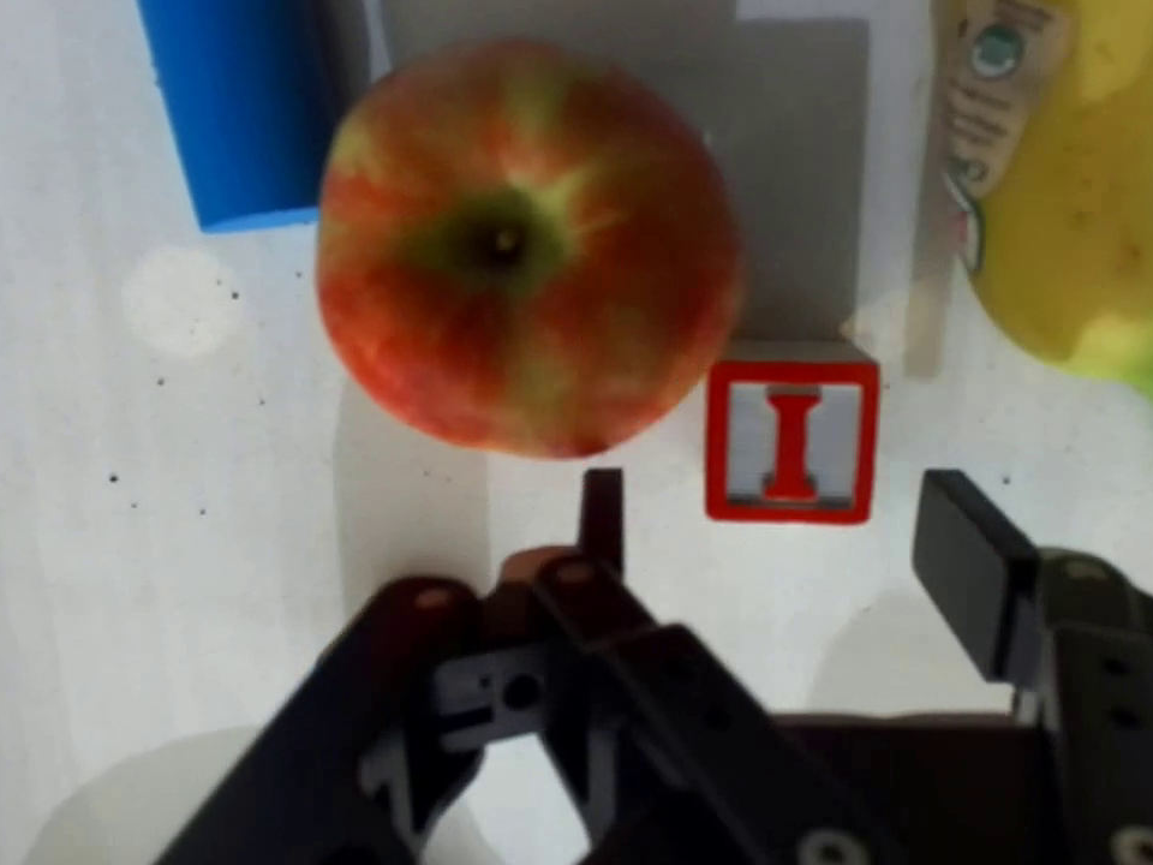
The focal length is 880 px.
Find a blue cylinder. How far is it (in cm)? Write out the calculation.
Location: (236, 108)
Endpoints: (169, 121), (336, 88)
Span in pixels = √((336 - 169)² + (121 - 88)²) = 170 px
Actual span ≈ 3.0 cm
Depth = focal length · actual span / span in pixels = 880 · 3.0 / 170 = 15.5 cm
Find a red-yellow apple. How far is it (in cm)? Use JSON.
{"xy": [530, 254], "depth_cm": 13.0}
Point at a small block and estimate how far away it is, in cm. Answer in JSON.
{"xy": [789, 446], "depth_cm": 15.0}
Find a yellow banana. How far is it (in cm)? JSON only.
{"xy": [1094, 216], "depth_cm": 13.9}
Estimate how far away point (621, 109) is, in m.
0.13
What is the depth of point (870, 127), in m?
0.17
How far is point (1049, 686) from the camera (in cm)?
9.5
